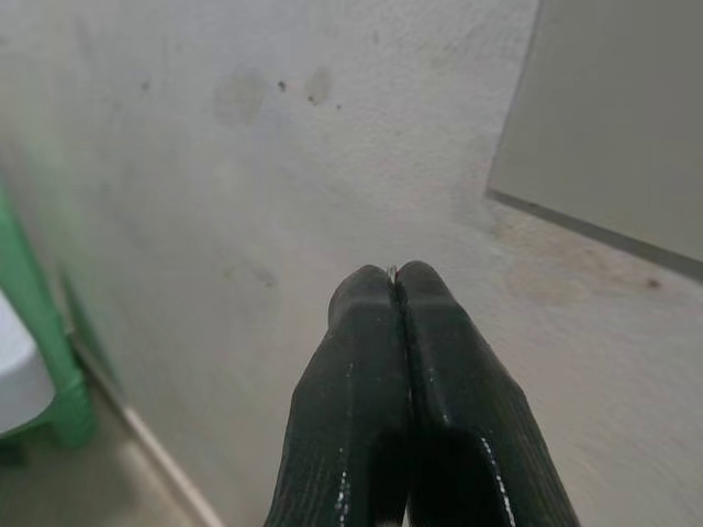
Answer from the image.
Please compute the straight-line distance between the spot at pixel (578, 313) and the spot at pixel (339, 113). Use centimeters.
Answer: Approx. 19.4 cm.
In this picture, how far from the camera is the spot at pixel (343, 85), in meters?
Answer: Approx. 0.298 m.
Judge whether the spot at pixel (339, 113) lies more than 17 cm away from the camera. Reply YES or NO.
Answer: YES.
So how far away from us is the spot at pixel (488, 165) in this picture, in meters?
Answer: Approx. 0.243 m.
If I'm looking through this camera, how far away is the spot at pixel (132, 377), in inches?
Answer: Approx. 35.7 in.
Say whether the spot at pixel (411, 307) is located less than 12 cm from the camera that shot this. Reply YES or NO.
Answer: YES.
